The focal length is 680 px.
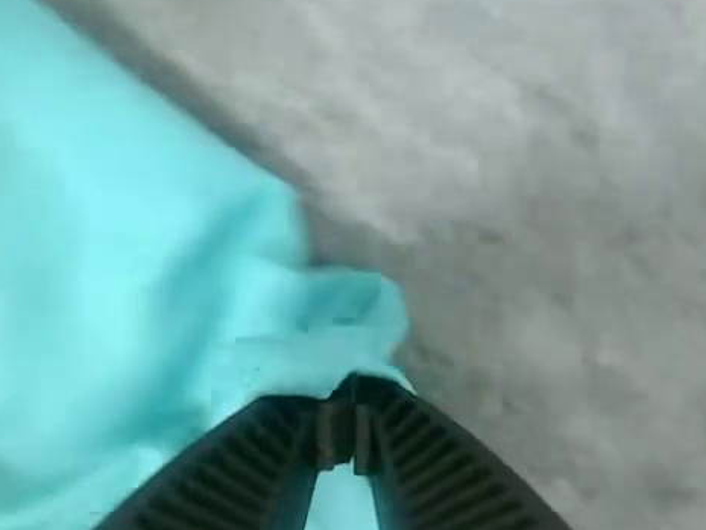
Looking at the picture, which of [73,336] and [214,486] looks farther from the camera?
[73,336]

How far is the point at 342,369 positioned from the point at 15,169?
0.080 metres

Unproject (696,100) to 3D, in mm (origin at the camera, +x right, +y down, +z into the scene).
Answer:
(76, -36, 148)

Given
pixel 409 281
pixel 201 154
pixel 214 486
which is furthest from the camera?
pixel 409 281

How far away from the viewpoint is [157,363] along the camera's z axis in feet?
0.514

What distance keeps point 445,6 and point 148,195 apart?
2.90 inches

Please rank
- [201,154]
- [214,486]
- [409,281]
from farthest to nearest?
1. [409,281]
2. [201,154]
3. [214,486]

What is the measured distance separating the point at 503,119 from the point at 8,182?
0.106 meters

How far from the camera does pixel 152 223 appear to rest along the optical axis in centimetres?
14.7

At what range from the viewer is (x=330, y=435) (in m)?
0.117

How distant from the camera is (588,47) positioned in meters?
0.145

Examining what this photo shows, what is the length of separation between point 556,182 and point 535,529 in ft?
0.292

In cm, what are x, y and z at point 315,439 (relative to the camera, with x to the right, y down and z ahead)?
(-0.6, 3.0, 11.7)

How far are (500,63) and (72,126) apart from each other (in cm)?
9.0

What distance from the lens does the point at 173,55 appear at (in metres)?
0.149

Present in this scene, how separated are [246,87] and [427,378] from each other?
0.270ft

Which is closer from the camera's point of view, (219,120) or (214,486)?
(214,486)

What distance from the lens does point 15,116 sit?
0.472 ft

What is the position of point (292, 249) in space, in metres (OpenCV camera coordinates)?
(-0.013, -0.003, 0.149)

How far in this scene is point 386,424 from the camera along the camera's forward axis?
0.371 ft

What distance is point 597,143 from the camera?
152 mm

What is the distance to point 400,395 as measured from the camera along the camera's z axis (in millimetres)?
120

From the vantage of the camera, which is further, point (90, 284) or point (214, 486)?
point (90, 284)
